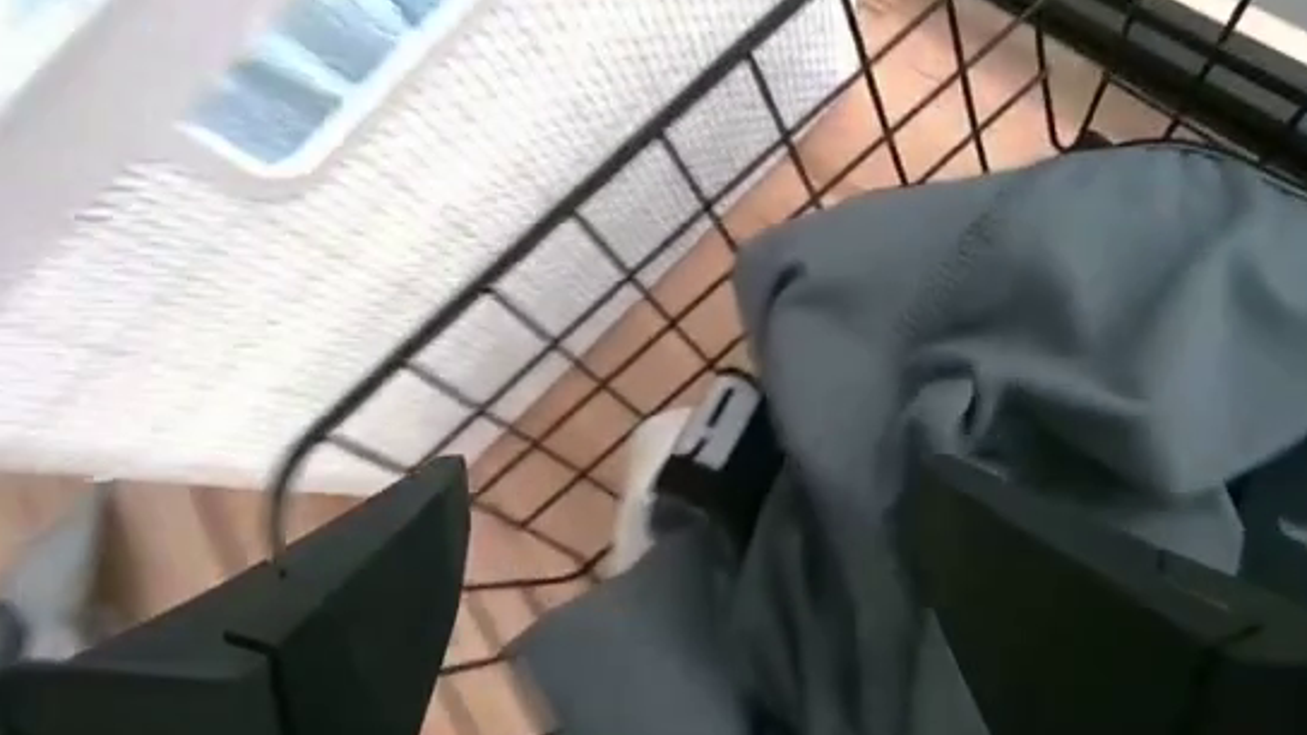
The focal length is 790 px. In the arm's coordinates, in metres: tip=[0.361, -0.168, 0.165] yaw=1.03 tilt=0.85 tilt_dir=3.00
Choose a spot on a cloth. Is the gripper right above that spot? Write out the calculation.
Cloth: at (1084, 320)
Spot straight below the gripper: (802, 548)
Gap right in the image ≈ 0.057 m
Gap up in the image ≈ 0.034 m
Image right, in the arm's axes = (cos(yaw), sin(yaw)) = (cos(1.03), sin(1.03)) = (0.515, 0.857)
Image up, in the arm's axes = (-sin(yaw), cos(yaw)) = (-0.857, 0.515)
Move = gap right × image right + gap up × image up = 0.057 × (0.515, 0.857) + 0.034 × (-0.857, 0.515) = (0.000, 0.066) m
Goal = tip + move = (0.361, -0.168) + (0.000, 0.066) = (0.361, -0.102) m
Distance to move = √(0.000² + 0.066²) = 0.066 m
Lined up (within 0.02 m)? 0.066 ≥ 0.02, so no
